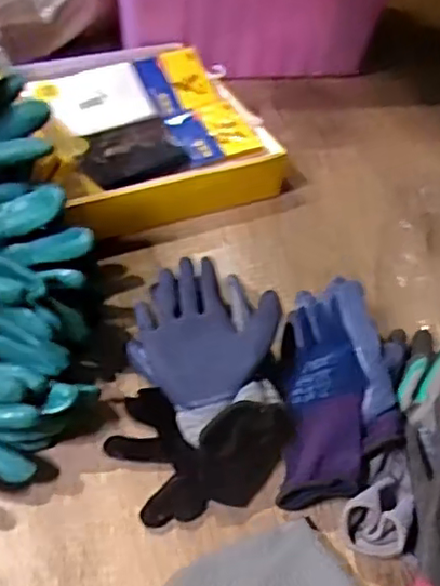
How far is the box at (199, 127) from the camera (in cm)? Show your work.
Opposite edges: (66, 203), (284, 147)
True size ≈ 25.8 cm
Size in pixels = √((284 − 66)² + (203 − 147)²) = 225 px
Focal length ≈ 680 px
Depth = focal length × true size / size in pixels = 680 × 25.8 / 225 = 78.0 cm
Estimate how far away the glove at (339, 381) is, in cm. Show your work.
Opposite edges: (340, 277), (333, 499)
True size ≈ 18.9 cm
Size in pixels = √((340 − 333)² + (499 − 277)²) = 222 px
Depth = focal length × true size / size in pixels = 680 × 18.9 / 222 = 57.9 cm
